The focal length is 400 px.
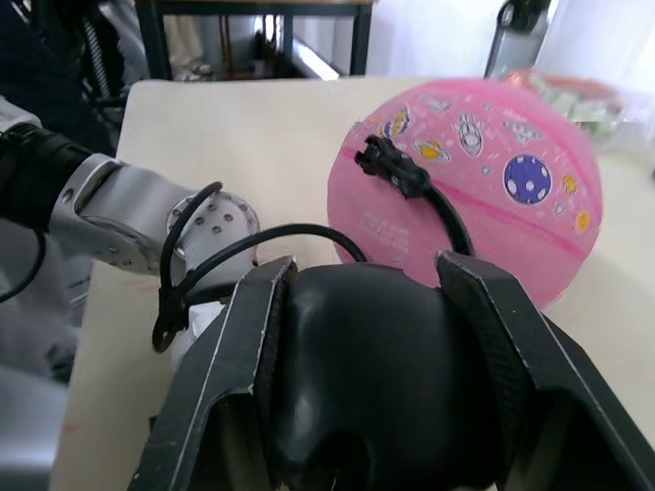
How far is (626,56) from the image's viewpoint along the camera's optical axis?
704mm

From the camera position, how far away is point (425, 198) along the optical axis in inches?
7.18

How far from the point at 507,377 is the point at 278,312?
0.041 m

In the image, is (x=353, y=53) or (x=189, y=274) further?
(x=353, y=53)

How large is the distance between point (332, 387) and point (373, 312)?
0.016 m

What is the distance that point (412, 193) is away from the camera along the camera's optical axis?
0.601ft

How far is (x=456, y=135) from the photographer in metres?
0.212

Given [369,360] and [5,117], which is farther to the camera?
[5,117]

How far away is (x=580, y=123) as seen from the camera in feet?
1.809

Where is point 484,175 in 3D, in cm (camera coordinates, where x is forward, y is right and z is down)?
(20.5, 8.1, -3.5)

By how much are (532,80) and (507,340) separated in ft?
2.270

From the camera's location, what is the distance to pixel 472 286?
0.075m

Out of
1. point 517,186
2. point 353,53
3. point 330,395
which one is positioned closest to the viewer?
point 330,395

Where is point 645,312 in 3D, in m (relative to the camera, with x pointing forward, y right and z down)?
(0.320, 0.260, 0.057)

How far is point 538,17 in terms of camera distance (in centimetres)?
67.3

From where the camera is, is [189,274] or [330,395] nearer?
[330,395]

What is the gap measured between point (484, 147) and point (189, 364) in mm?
191

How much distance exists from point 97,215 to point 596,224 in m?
0.292

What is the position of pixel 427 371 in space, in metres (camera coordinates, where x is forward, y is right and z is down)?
(0.067, 0.017, 0.022)

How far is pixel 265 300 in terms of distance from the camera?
7.4 centimetres

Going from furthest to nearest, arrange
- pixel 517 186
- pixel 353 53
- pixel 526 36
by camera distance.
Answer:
pixel 353 53 → pixel 526 36 → pixel 517 186

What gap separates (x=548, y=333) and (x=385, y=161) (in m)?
0.143

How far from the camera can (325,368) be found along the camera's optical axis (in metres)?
0.066
